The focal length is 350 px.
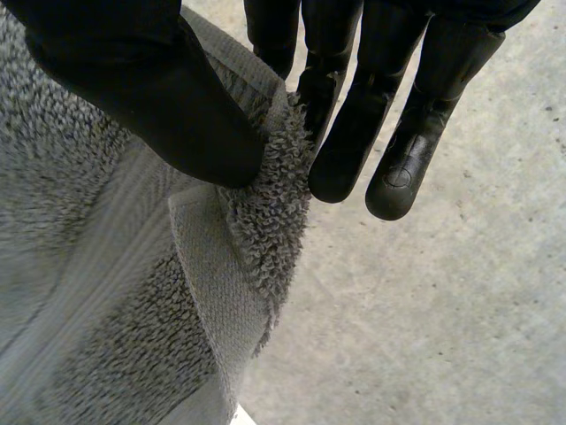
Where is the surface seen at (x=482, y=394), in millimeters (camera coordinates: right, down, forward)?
(388, 354, 661)

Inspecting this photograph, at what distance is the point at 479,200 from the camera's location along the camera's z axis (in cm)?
65.5

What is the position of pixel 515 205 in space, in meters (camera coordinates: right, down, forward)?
(0.440, -0.007, 0.645)

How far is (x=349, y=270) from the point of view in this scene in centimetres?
69.3

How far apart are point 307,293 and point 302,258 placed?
0.231 ft

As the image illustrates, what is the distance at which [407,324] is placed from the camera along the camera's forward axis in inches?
26.73

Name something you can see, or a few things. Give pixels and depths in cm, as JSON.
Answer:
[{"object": "grey concrete back wall", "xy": [442, 311], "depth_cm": 66.8}]

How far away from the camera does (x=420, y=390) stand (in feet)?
2.223

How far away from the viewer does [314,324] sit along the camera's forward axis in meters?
0.706

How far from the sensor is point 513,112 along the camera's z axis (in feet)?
2.109

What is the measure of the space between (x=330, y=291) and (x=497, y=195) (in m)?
0.366

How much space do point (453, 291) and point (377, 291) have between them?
0.468 feet

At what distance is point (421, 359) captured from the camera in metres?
0.676

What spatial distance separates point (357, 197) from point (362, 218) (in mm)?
43

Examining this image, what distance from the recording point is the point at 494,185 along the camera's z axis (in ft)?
2.132
